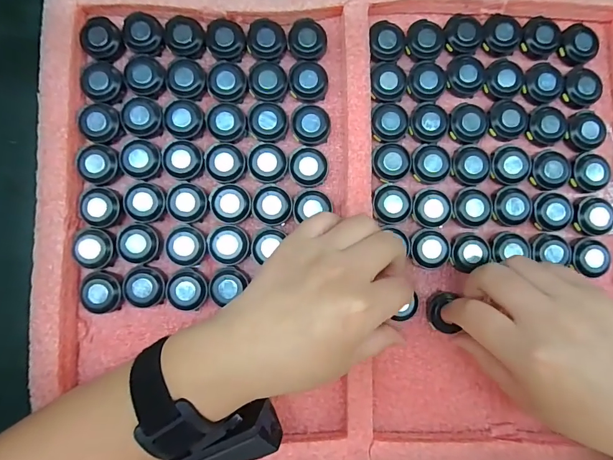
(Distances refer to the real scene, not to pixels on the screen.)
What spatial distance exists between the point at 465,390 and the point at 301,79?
266mm

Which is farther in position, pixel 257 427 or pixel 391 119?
pixel 391 119

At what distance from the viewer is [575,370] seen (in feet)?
0.637

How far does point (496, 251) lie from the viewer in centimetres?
27.7

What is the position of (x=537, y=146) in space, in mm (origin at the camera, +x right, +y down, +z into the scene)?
(182, -66, 287)

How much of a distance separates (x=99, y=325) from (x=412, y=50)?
31.5cm

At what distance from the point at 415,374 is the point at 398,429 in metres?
0.043

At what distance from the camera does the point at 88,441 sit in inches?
9.12

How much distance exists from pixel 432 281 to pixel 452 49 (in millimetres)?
182

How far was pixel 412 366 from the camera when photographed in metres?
0.288

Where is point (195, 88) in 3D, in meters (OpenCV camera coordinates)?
(-0.082, -0.106, 0.292)

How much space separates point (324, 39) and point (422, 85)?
82 millimetres

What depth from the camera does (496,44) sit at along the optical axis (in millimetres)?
285

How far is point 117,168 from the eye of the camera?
0.955 feet

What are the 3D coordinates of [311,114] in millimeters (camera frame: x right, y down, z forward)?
(5, -86, 285)

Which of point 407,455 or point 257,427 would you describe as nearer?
point 257,427

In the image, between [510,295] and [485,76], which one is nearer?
[510,295]

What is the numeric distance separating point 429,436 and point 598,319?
0.484 ft

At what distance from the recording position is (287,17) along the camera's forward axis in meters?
0.292

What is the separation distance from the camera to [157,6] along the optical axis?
292mm

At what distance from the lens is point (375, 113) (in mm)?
285
